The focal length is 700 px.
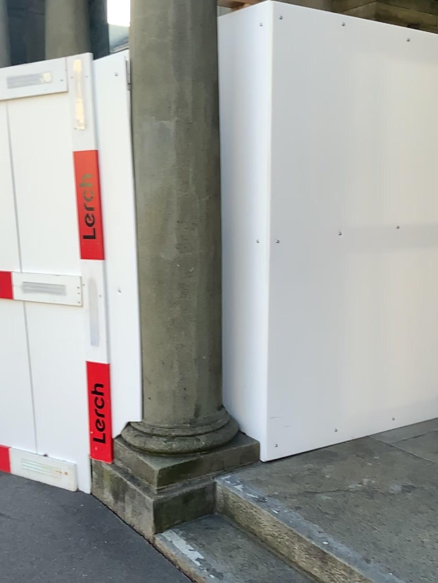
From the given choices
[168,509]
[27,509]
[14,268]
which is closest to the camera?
[168,509]

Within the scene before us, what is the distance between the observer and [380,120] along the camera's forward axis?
3.43 metres

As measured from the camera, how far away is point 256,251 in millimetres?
3212

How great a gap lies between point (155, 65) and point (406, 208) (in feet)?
4.90

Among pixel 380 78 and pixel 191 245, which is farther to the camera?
pixel 380 78

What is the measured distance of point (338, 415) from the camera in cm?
350

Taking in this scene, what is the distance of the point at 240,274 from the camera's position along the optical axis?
3393mm

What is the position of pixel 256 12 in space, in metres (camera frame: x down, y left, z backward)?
(-1.23, -0.17, -3.10)

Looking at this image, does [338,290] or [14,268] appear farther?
[14,268]

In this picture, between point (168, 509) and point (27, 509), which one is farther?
point (27, 509)

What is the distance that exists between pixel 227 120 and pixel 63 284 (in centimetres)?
113

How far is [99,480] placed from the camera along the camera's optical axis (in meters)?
3.47

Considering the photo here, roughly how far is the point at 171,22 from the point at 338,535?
7.19 feet

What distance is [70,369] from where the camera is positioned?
355cm

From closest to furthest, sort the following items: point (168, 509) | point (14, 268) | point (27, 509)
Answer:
point (168, 509) → point (27, 509) → point (14, 268)

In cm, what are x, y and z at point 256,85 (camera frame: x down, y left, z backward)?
(-92, -17, -313)

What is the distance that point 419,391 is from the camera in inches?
153

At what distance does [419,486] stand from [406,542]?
50 centimetres

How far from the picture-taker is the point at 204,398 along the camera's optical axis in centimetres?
328

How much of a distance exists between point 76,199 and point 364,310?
1519 mm

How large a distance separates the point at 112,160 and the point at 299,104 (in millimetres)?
889

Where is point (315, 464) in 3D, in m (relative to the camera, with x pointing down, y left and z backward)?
(0.83, -0.46, -3.30)

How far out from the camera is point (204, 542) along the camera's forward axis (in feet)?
9.56
